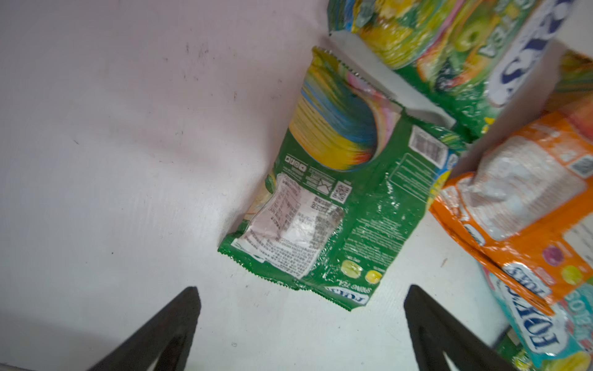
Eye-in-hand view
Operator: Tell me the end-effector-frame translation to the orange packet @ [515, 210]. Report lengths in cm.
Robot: right: 16.1, up: 0.2 and forward: 6.4
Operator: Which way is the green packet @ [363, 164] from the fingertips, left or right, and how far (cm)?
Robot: right: 4.3
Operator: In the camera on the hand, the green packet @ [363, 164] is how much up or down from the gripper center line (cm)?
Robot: up: 3.7
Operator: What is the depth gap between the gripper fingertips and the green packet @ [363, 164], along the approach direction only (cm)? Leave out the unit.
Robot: 6.3
